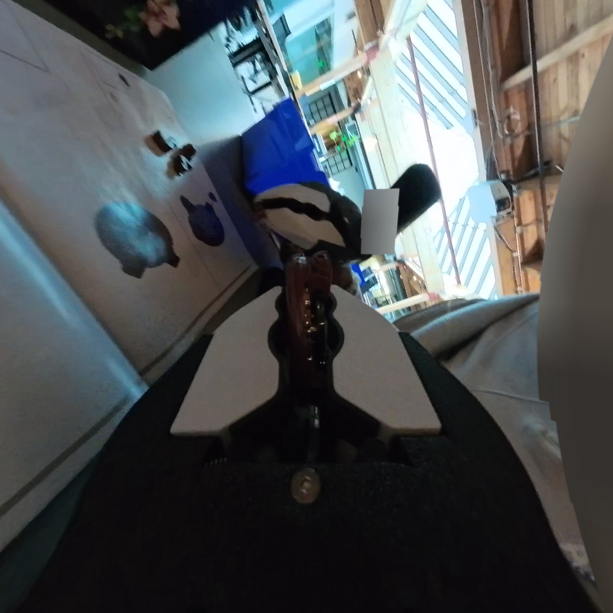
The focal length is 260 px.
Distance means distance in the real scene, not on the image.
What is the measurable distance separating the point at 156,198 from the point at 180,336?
0.095 metres

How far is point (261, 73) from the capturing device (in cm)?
374.2

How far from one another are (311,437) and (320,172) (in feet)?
1.015

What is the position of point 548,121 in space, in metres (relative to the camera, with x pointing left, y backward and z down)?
(-2.776, -2.948, -2.124)

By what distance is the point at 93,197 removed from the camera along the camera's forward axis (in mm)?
125

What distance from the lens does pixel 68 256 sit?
0.104 metres

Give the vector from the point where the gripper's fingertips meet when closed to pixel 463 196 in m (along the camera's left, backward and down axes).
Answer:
(-2.848, -4.514, -1.989)

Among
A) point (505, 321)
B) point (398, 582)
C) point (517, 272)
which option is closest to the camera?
point (398, 582)

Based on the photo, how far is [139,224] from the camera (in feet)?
0.485

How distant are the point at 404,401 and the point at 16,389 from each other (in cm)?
11.0

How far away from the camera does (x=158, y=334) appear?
134 millimetres

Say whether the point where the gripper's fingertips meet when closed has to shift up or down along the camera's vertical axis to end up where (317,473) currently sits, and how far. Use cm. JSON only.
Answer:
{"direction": "down", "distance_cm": 4.2}

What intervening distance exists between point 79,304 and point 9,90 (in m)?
0.093

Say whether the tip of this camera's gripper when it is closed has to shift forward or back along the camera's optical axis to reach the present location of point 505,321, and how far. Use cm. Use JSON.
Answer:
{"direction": "forward", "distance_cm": 18.5}

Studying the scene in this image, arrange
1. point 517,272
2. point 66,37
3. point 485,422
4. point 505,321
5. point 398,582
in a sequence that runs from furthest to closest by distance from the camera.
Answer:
point 517,272 > point 505,321 > point 66,37 > point 485,422 > point 398,582

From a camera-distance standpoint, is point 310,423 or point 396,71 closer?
point 310,423

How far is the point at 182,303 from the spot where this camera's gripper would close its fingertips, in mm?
79

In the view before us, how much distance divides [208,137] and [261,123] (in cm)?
15.9

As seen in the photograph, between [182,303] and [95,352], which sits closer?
[95,352]

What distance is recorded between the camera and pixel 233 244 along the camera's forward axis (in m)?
0.262

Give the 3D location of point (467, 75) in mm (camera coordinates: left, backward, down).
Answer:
(-1967, -3140, -2824)

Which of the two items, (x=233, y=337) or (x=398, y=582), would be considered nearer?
(x=398, y=582)

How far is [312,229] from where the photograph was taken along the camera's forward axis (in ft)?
0.749

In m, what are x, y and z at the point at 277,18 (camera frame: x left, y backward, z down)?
(0.464, -4.085, -4.582)

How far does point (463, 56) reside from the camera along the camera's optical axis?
310.4 cm

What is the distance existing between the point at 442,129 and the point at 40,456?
245.62 inches

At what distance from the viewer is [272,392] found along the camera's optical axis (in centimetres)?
7.2
